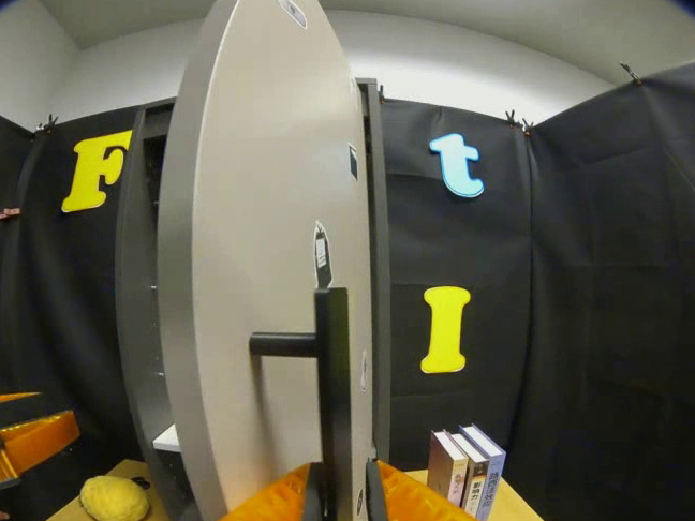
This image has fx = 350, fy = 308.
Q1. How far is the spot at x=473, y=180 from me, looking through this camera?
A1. around 107.9 centimetres

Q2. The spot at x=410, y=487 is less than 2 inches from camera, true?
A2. nope

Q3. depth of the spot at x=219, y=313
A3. around 10.5 centimetres

